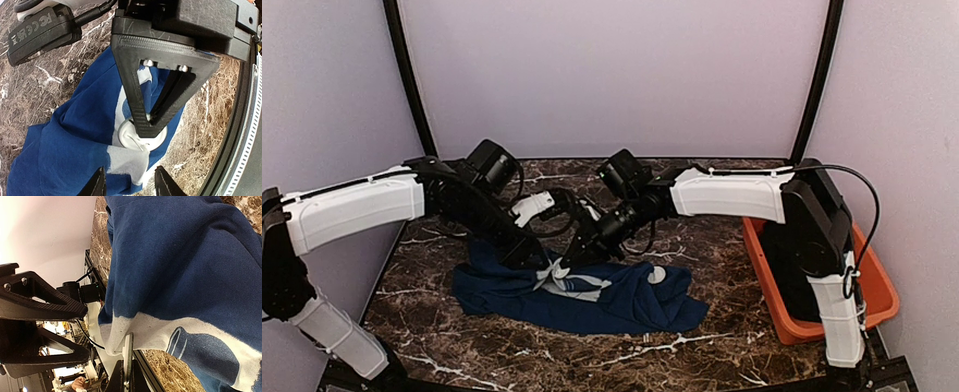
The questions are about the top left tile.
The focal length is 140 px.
What is the lateral distance, with direction, from the gripper tips to the thin pin seen at 138,145, in cm? Answer: 0.7 right
Robot self-check: advance 4.6 centimeters in gripper direction; still short of the brooch seen at 133,138? Answer: Nope.
The brooch seen at 133,138 sideways from the fingers: how far, in cm? Answer: 0.2 right
How far to go forward till I'm level with the thin pin seen at 138,145, in cm? Answer: 2.7
Vertical offset of the brooch seen at 133,138 w.r.t. gripper axis, tool frame. In cm, please. Answer: 1.1 up
